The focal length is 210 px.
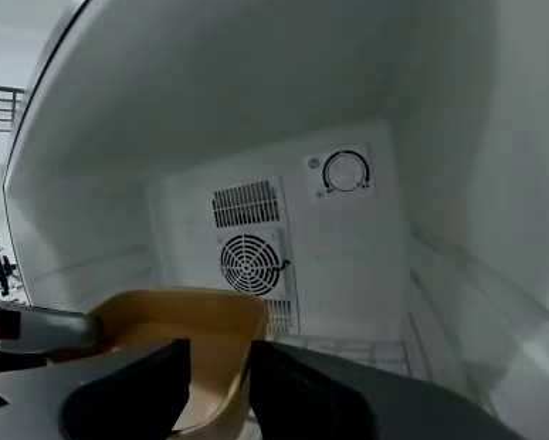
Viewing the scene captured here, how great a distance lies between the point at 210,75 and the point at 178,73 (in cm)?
1.7

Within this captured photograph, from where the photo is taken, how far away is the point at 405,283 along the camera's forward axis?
0.203 metres

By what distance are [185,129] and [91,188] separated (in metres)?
0.185

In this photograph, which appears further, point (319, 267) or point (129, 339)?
point (319, 267)

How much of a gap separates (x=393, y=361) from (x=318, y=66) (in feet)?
0.802

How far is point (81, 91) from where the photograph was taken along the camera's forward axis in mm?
65

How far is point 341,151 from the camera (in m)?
0.215

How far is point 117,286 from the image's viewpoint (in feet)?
0.788

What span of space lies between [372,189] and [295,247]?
0.100m

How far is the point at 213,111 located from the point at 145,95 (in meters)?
0.053

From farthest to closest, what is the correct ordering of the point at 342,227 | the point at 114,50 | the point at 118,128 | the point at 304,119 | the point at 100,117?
1. the point at 342,227
2. the point at 304,119
3. the point at 118,128
4. the point at 100,117
5. the point at 114,50

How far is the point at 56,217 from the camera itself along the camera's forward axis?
17.1 cm

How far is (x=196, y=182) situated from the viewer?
0.276 m

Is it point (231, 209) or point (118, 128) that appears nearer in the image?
point (118, 128)

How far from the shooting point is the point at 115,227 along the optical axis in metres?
0.251

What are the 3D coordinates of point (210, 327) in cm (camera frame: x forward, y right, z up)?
(13.7, -4.3, -7.7)

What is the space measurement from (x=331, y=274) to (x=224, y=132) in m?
0.183

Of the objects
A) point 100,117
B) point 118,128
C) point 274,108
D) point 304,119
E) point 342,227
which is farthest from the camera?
point 342,227

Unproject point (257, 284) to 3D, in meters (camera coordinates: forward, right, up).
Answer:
(0.256, -0.019, -0.079)

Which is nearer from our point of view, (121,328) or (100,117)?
(100,117)

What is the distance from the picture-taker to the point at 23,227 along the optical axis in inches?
5.24

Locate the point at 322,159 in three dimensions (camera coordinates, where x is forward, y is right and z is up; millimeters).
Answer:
(222, 50, 61)

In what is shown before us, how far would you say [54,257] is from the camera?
0.538 ft
